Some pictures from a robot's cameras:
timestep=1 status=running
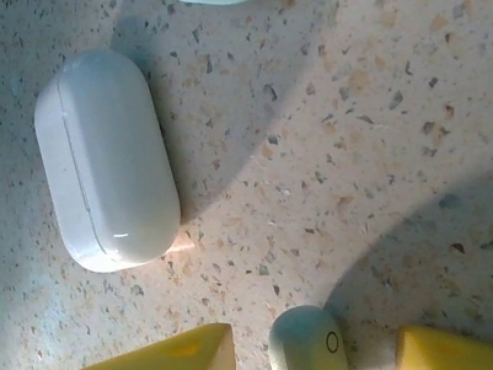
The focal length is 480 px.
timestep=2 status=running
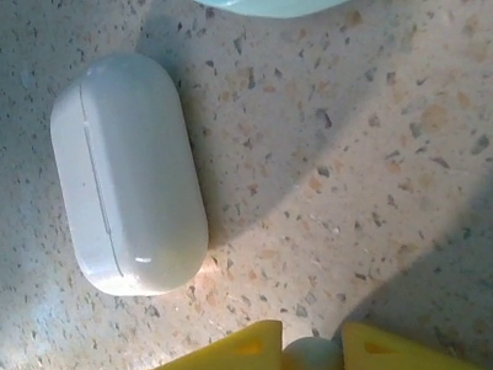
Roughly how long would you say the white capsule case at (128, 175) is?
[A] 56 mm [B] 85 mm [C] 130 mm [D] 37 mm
A

